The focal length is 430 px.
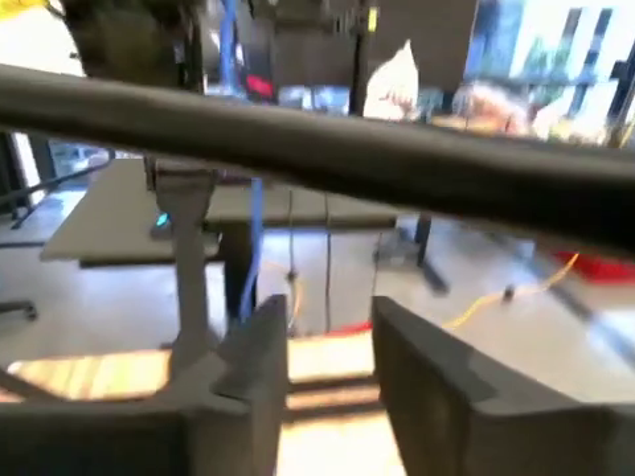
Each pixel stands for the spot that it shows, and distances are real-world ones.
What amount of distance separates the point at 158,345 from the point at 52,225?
1.506m

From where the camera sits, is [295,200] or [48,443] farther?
[295,200]

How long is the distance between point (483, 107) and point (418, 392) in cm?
236.6

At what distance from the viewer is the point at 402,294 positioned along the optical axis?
232.9cm

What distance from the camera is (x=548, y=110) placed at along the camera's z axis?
2.149m

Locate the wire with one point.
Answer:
(257,245)

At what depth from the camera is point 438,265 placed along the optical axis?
262.0 centimetres

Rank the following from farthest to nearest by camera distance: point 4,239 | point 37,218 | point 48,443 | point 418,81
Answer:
point 418,81
point 37,218
point 4,239
point 48,443

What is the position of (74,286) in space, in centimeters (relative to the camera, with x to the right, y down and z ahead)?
(-127.1, 25.3, 215.1)

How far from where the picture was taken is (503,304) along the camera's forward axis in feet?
7.507

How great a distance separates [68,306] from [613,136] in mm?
2694

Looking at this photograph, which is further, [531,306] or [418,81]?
[418,81]

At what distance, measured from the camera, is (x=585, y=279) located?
8.340 ft

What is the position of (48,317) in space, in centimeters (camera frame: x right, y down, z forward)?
(-126.4, 37.6, 191.8)

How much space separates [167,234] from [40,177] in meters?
2.527

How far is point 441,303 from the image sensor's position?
227.4 centimetres

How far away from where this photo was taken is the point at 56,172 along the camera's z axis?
292.7 cm

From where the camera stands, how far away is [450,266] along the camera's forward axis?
261.1 centimetres
